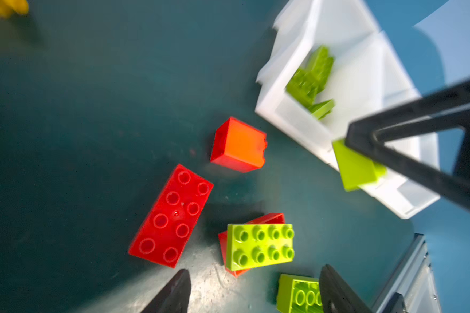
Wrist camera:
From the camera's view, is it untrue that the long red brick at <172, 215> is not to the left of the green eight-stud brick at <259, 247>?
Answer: yes
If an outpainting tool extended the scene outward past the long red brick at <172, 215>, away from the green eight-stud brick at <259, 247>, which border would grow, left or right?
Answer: left
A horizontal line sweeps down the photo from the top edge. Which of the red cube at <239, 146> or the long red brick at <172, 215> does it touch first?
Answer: the red cube
